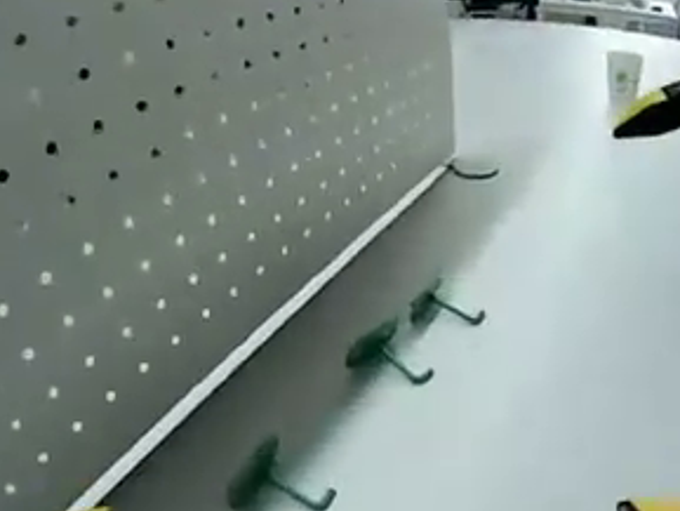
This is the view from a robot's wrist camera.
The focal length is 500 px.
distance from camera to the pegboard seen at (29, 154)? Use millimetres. Approximately 181mm.
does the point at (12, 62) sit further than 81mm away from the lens Yes
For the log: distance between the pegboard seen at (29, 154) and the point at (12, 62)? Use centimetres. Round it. About 4cm apart.
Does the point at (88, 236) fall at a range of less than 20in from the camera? Yes
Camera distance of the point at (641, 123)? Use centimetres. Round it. About 28cm from the camera.
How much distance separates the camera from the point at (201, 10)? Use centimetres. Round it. Around 24cm.
